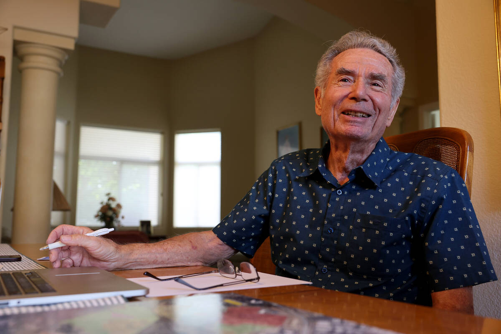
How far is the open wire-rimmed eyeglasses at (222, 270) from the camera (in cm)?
88.1
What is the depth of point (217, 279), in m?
0.823
